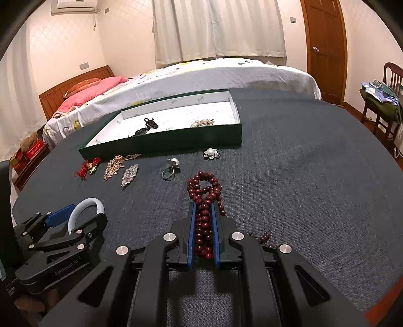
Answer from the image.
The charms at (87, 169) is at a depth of 9.6 in.
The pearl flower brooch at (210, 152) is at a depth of 8.2 in.
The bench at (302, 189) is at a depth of 5.7 in.
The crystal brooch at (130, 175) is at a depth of 8.0 in.
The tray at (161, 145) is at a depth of 9.1 in.
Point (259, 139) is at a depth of 8.9 in.
